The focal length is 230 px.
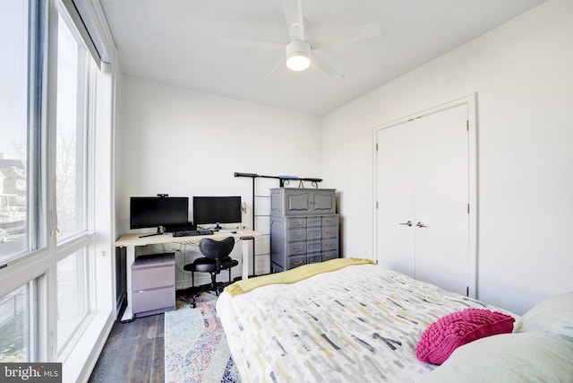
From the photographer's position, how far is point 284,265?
3350 mm

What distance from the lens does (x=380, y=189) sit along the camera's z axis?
3.26 meters

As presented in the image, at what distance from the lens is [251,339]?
1173mm

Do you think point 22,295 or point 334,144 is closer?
point 22,295

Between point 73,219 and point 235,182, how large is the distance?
1.98 meters

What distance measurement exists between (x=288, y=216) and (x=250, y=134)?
1.48m

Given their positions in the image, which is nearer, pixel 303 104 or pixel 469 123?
pixel 469 123

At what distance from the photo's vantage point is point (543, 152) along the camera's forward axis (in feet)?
6.14

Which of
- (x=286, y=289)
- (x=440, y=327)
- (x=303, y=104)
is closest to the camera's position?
(x=440, y=327)

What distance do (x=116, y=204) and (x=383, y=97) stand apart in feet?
11.9

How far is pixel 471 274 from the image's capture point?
230cm

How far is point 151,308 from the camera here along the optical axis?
2.46 metres

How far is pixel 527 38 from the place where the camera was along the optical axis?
76.7 inches

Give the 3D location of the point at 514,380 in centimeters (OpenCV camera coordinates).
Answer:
(57, 47, 58)

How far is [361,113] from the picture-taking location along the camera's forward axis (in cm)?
358

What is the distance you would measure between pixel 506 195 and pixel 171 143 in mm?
3829

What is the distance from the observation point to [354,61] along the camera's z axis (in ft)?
8.66

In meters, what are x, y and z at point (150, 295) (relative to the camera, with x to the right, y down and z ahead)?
(-1.44, 1.10, 2.46)

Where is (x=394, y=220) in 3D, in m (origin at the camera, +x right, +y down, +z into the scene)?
(1.43, 0.38, 3.08)

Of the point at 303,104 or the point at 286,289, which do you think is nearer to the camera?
the point at 286,289

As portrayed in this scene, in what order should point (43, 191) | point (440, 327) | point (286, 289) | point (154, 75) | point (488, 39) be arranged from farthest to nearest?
point (154, 75), point (488, 39), point (286, 289), point (43, 191), point (440, 327)

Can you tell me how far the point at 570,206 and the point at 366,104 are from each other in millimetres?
2433

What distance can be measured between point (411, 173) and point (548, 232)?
129 cm
